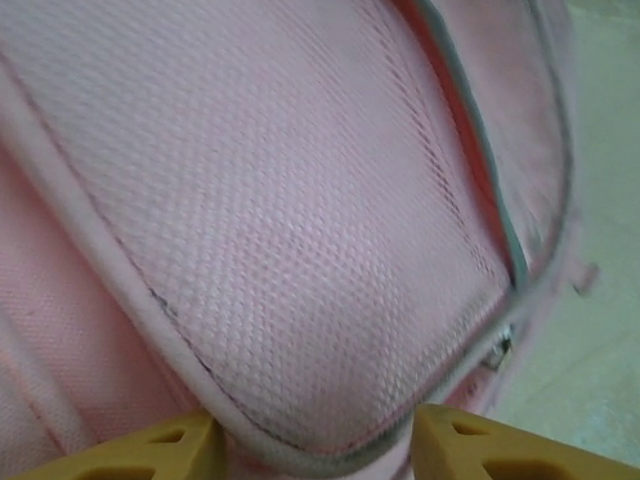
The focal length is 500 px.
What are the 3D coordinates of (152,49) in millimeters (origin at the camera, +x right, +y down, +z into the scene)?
(-31, -35, 91)

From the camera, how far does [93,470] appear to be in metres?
0.071

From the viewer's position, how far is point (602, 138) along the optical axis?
0.300 meters

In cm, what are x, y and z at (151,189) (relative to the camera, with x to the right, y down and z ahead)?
(-2.9, -0.9, 8.6)

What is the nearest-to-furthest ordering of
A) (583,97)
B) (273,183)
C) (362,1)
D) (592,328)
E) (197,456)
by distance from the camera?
(197,456) < (273,183) < (362,1) < (592,328) < (583,97)

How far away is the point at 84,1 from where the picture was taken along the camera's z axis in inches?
3.37

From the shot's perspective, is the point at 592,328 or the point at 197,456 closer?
the point at 197,456

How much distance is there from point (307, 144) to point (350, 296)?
0.109ft

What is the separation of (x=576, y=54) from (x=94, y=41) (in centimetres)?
31.7

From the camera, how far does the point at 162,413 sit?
0.095 meters

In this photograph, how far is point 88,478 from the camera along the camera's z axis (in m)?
0.070

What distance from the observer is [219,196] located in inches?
3.66

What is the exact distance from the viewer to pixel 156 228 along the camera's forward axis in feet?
0.281

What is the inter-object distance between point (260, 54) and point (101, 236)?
0.163 feet

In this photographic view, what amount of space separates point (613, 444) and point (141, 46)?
25.4 centimetres

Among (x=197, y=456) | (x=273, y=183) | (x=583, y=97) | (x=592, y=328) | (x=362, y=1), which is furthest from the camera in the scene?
(x=583, y=97)

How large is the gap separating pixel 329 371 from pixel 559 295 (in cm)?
19.1

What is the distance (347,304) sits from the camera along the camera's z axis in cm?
10.3

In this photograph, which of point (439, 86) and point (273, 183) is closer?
point (273, 183)

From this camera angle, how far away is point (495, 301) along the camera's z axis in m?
0.133

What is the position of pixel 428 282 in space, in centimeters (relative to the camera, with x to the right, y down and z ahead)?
(2.6, 1.0, 11.9)

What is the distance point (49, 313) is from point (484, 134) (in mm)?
114

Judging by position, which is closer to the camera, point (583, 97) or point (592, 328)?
point (592, 328)
